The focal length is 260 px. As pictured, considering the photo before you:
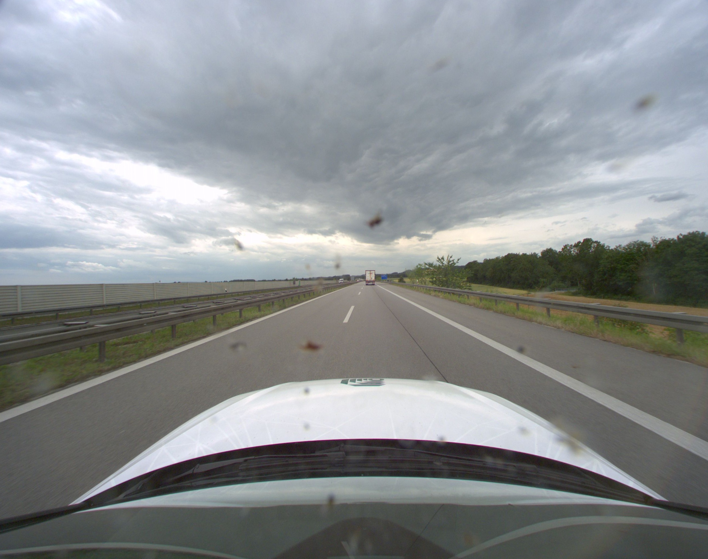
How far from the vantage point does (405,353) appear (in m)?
5.35

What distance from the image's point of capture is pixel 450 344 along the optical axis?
19.7ft

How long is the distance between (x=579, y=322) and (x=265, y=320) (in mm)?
10282

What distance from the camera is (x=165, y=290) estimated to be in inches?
1065

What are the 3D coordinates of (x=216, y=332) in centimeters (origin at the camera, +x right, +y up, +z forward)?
(-440, -165, 818)

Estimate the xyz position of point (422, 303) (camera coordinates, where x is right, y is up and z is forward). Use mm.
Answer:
(3900, -1548, 16197)

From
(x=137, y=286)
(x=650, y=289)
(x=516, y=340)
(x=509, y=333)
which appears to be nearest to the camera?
(x=516, y=340)

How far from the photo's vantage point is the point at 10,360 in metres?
3.74

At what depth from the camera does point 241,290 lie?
1753 inches

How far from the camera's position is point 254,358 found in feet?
17.3

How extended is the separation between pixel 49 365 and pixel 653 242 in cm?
11131

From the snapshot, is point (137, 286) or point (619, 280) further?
point (619, 280)

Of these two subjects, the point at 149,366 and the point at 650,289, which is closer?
the point at 149,366

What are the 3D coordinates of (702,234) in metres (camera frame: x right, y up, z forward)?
(79.13, 9.97, 61.03)

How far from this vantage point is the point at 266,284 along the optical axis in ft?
186

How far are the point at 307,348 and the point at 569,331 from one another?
7039 millimetres

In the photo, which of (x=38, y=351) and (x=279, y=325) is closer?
(x=38, y=351)

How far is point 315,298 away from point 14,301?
17506mm

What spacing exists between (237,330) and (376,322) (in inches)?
179

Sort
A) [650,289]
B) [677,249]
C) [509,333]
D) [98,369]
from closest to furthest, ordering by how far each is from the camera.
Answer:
1. [98,369]
2. [509,333]
3. [677,249]
4. [650,289]

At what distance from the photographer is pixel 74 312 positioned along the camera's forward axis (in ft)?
59.9

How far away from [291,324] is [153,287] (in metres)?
23.8

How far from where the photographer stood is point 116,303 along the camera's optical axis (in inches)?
768
